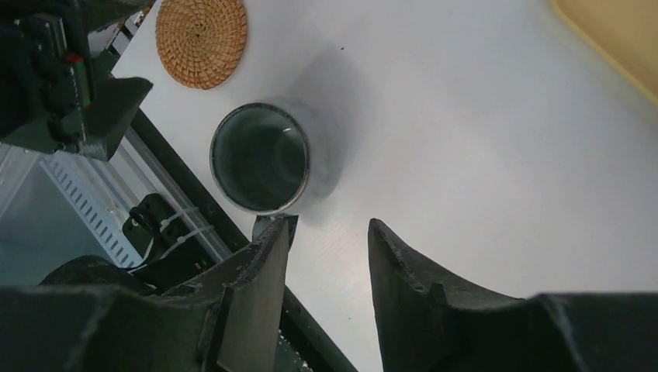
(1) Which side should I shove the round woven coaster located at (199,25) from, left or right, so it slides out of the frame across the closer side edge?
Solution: right
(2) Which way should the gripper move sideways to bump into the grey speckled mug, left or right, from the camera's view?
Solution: left
